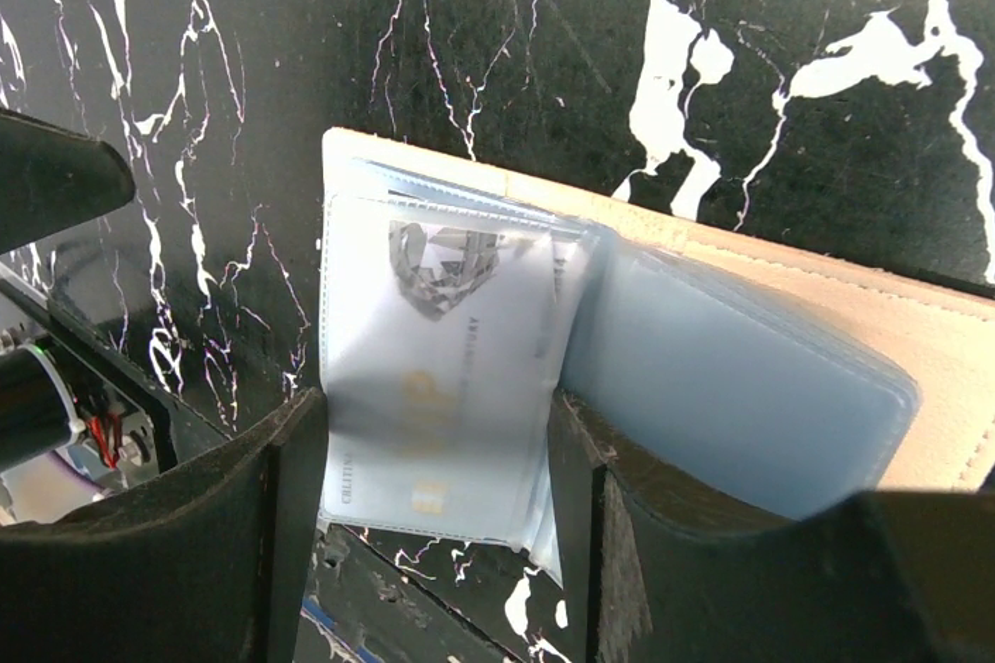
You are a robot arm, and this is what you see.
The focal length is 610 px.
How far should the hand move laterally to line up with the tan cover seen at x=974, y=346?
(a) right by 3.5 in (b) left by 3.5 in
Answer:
a
